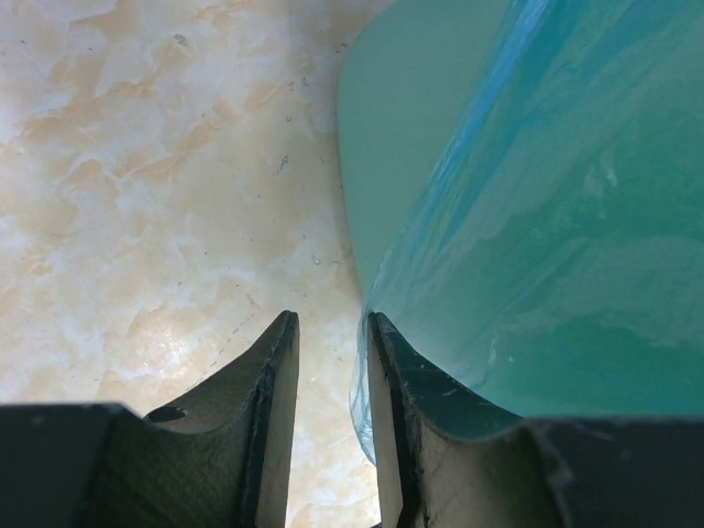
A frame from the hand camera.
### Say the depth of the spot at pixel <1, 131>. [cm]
17.9 centimetres.

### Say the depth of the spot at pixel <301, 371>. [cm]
25.7 centimetres.

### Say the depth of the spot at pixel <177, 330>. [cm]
22.3 centimetres.

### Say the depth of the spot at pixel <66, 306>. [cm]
20.0 centimetres.

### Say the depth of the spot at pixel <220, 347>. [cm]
23.4 centimetres.

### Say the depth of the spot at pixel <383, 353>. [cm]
12.0 centimetres.

